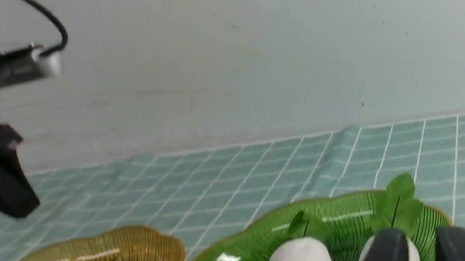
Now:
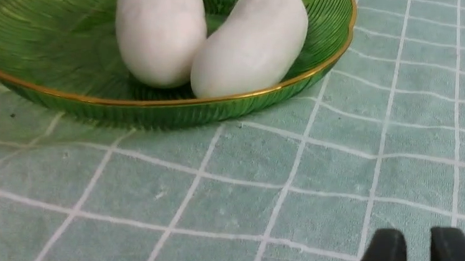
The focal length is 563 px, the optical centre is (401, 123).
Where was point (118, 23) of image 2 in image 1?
out of view
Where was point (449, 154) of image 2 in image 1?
out of view
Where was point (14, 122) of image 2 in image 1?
out of view
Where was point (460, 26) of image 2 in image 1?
out of view
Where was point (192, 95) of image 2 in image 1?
out of view
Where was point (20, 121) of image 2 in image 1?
out of view
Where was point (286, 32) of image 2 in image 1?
out of view
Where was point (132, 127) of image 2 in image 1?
out of view
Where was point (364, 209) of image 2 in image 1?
out of view
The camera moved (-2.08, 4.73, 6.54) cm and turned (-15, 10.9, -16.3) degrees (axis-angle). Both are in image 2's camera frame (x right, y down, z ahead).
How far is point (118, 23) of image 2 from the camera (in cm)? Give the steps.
In image 1: out of view, so can't triangulate
Estimated depth ≈ 36.1 cm
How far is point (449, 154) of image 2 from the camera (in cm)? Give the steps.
In image 1: out of view, so can't triangulate
Estimated depth ≈ 35.8 cm
